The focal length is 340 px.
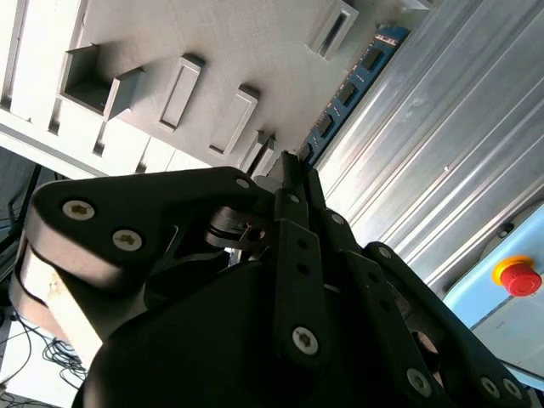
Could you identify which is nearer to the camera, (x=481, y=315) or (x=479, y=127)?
(x=479, y=127)

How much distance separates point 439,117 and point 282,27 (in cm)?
14.5

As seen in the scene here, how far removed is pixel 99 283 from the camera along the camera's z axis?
0.071 meters

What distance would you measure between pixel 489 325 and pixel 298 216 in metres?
0.345

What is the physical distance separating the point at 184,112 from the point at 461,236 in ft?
0.940

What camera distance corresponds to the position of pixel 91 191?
0.268 feet

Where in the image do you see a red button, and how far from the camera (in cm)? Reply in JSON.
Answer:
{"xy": [517, 276], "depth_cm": 29.1}

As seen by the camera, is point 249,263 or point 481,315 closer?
point 249,263

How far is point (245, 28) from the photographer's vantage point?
23.9 cm

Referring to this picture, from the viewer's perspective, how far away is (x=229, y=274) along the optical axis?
0.083m

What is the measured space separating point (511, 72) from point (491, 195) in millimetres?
109

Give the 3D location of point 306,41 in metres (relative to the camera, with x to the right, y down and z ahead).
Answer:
(0.026, -0.116, 0.243)

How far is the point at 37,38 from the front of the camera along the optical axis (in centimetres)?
25.1

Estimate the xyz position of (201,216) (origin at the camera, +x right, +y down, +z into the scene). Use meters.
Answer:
(-0.022, 0.005, 0.107)

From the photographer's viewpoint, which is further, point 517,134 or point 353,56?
point 517,134

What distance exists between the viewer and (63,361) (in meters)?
1.611

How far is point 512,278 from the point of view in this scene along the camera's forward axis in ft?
0.960

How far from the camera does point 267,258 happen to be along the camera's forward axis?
9.5 centimetres
